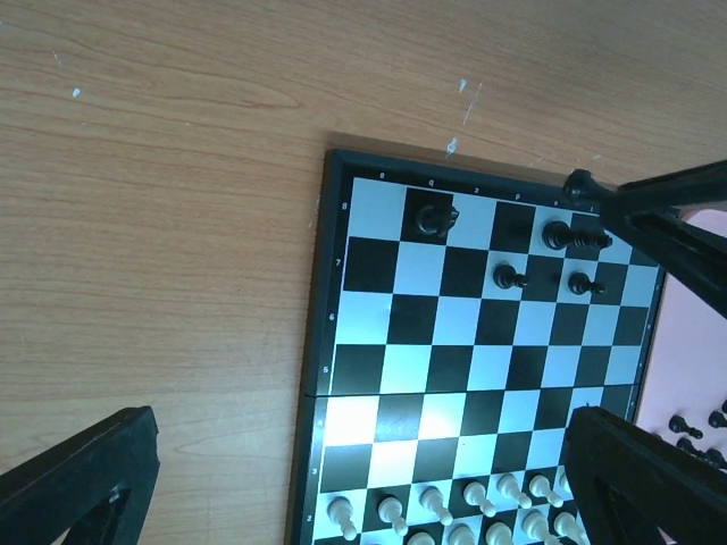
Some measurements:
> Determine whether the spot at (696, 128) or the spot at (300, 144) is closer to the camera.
The spot at (300, 144), by the look of it.
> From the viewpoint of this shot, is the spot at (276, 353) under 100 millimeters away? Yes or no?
no
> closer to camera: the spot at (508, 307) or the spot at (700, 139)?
Going with the spot at (508, 307).
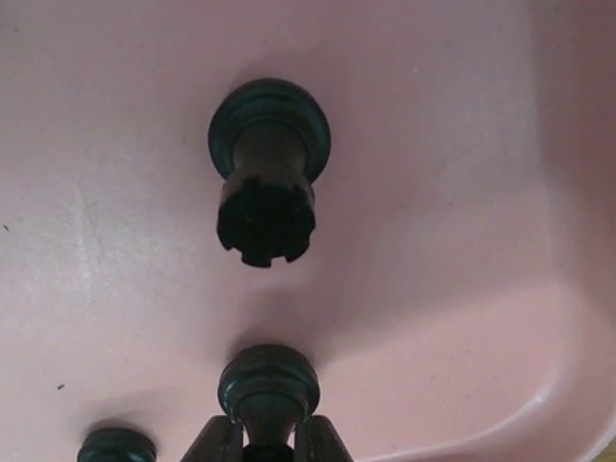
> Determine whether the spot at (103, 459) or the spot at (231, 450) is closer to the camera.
The spot at (231, 450), by the look of it.
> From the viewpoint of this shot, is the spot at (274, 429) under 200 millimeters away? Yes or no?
yes
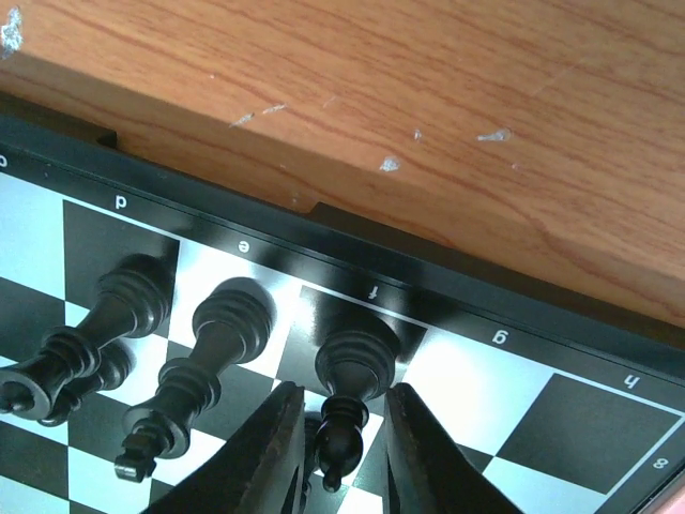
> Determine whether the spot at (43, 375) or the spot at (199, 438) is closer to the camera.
The spot at (43, 375), by the look of it.
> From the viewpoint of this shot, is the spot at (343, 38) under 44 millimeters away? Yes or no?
no
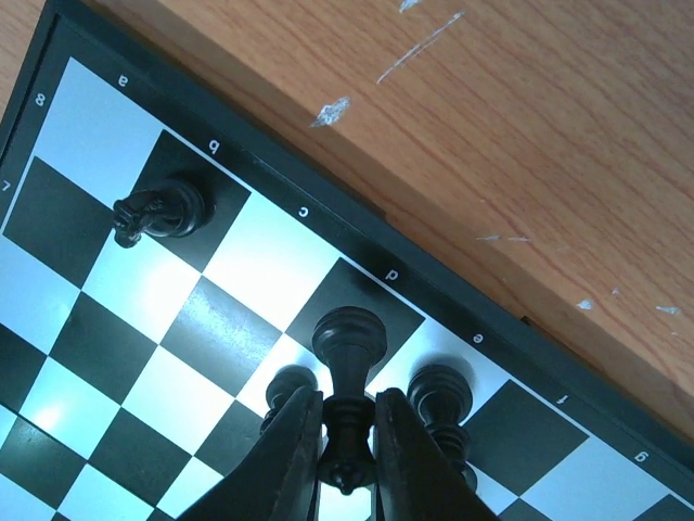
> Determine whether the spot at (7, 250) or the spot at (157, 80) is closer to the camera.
The spot at (157, 80), by the look of it.
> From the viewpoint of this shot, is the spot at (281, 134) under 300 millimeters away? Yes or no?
yes
